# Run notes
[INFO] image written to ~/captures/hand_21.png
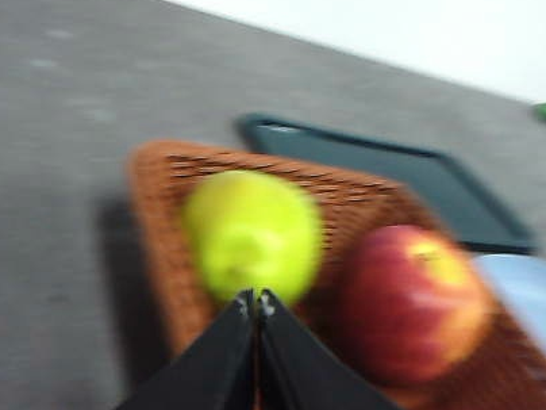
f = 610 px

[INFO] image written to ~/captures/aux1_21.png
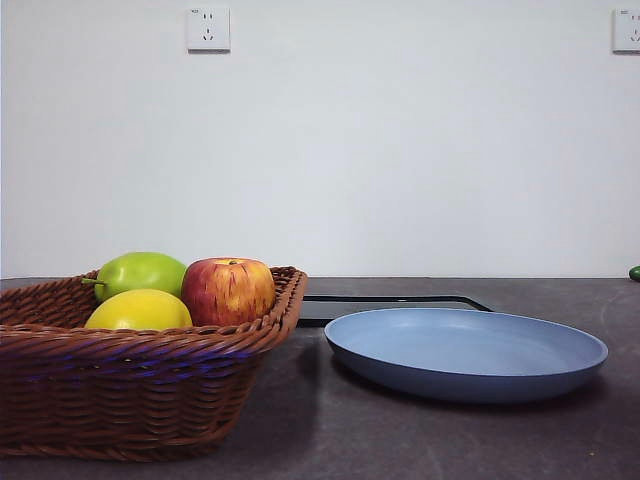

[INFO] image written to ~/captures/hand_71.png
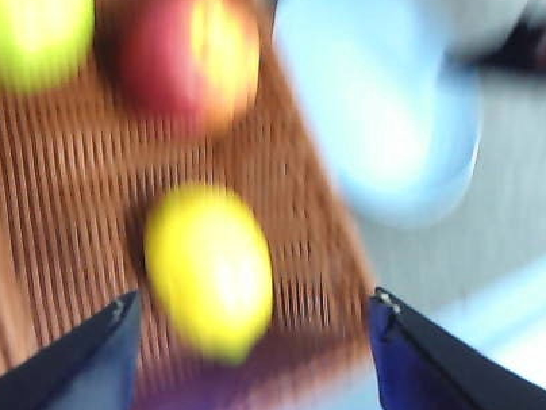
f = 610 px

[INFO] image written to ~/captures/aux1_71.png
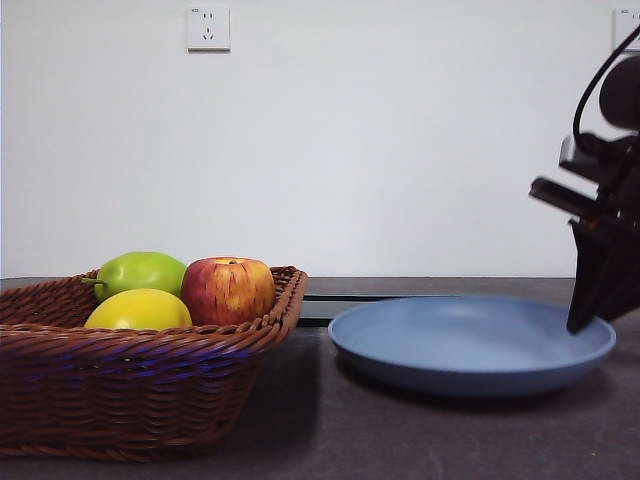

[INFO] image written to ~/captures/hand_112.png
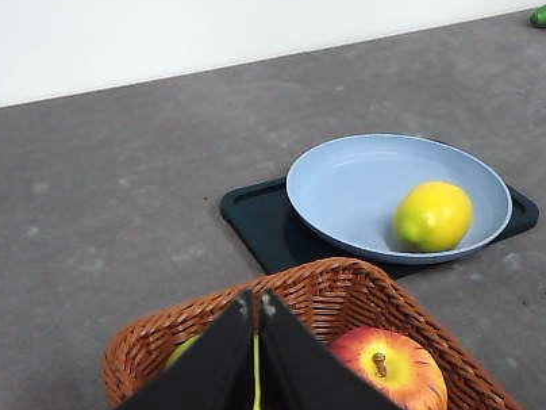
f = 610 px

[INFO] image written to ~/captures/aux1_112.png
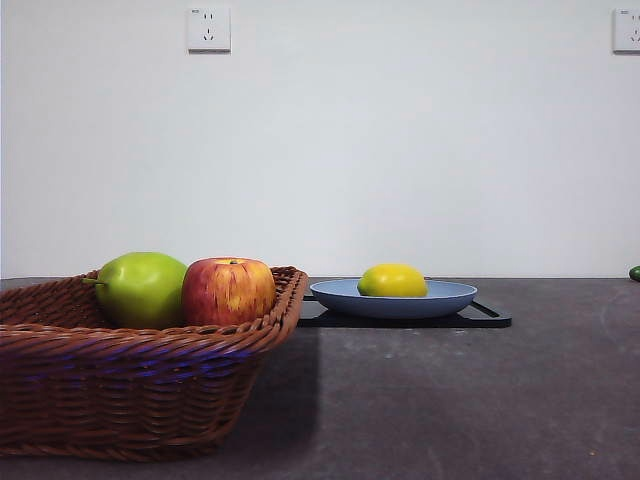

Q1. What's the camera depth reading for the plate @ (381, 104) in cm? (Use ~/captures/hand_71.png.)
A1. 48.5

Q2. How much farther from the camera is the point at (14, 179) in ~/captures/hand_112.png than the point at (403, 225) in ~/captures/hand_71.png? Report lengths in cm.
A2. 16.3

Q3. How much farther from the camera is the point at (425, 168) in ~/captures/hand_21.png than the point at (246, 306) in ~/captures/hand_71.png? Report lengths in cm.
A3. 34.3

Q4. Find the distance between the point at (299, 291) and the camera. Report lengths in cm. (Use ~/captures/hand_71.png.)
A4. 34.9

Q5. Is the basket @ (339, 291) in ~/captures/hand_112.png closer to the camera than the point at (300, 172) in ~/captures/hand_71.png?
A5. No.

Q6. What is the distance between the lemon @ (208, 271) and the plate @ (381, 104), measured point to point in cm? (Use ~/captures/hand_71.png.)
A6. 25.6

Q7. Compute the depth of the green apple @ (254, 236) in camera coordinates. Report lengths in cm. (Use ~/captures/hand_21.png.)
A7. 26.5

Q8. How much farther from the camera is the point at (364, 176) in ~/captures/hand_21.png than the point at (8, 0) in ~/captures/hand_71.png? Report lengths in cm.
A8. 15.3

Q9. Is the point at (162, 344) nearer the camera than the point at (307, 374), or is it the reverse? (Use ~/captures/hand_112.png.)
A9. point at (307, 374)

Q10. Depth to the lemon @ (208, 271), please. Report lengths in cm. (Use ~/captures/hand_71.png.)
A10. 28.5

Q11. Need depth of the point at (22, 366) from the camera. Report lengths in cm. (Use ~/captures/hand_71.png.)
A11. 7.9

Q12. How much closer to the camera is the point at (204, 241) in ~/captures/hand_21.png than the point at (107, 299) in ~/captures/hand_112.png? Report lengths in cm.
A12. 21.9

